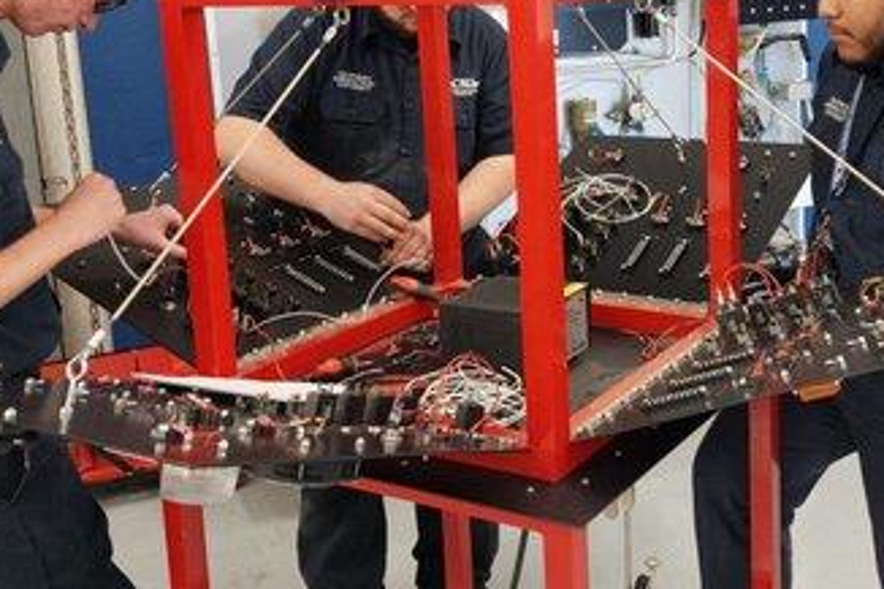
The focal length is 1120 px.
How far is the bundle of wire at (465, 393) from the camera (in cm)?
146.0
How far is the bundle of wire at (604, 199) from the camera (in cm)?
210.0
